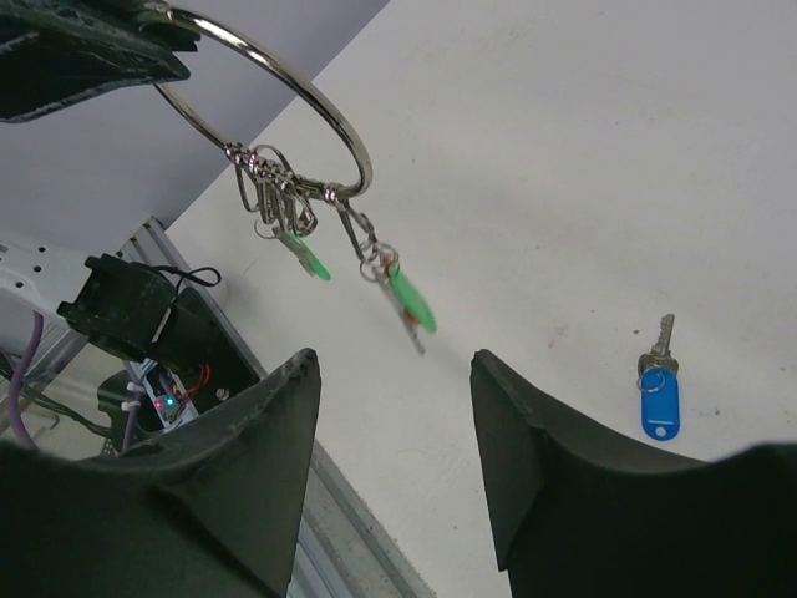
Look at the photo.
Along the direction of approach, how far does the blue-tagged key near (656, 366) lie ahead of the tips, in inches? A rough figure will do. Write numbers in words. four inches
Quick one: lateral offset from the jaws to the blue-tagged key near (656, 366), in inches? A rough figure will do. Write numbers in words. right by seven inches
